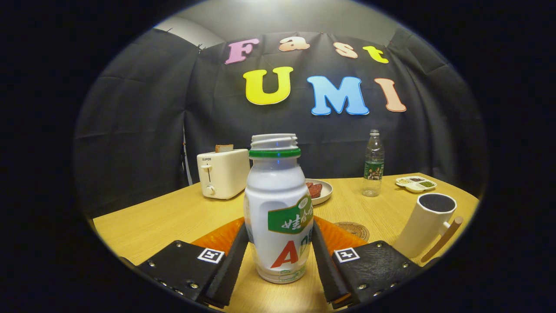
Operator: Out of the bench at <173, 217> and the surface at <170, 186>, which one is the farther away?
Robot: The surface at <170, 186>
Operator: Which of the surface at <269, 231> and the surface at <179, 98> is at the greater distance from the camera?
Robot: The surface at <179, 98>
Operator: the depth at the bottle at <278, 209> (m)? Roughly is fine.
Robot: About 0.09m
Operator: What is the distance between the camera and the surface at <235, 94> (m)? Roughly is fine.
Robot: About 0.74m
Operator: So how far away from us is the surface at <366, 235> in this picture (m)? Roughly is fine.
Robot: About 0.17m
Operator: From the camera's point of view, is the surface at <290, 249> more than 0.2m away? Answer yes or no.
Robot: No
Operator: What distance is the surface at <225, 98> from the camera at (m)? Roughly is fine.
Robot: About 0.74m
